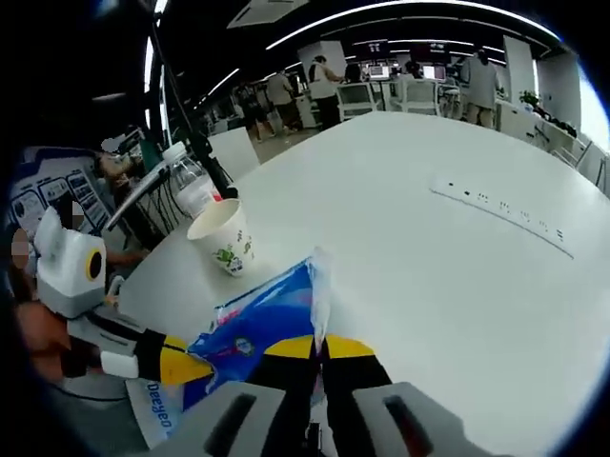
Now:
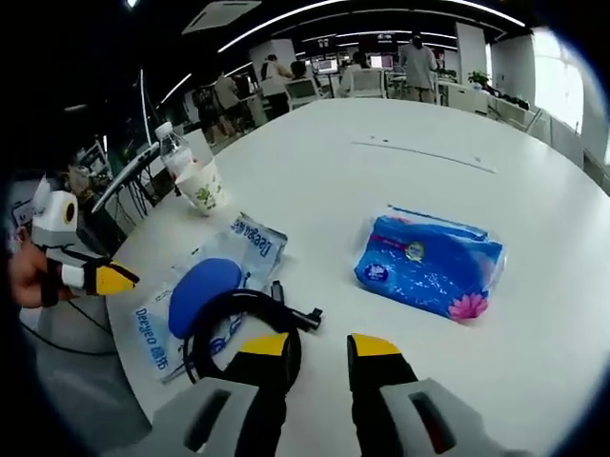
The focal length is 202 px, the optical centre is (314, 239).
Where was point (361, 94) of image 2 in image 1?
[414, 106]
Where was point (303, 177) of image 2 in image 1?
[364, 246]
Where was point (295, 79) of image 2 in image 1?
[349, 83]
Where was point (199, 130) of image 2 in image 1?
[243, 128]
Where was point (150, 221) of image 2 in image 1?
[170, 245]
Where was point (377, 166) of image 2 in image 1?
[462, 243]
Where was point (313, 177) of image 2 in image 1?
[378, 249]
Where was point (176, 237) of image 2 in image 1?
[194, 292]
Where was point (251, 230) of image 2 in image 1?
hidden
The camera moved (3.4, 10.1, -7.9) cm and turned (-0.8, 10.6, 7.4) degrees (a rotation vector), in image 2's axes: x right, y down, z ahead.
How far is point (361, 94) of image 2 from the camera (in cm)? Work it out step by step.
Same point in image 1: (414, 106)
Lens distortion: too large to triangulate
Depth ≈ 204.9 cm
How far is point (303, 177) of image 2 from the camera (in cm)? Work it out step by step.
Same point in image 1: (364, 246)
Lens distortion: small
Corrected for the turn = (364, 246) rotated by (0.8, -10.6, -7.4) degrees = (326, 239)
Shift in y = 239 - 177 = 62 px
Pixels from centre = 239 - 239 = 0 px
Depth = (focal length · move down - pixels from centre · move ahead) / shift = (202 · 10.1 - 0 · (-7.9)) / 62 = (2040.2 - 0) / 62 = 2040.2 / 62 = 32.9 cm
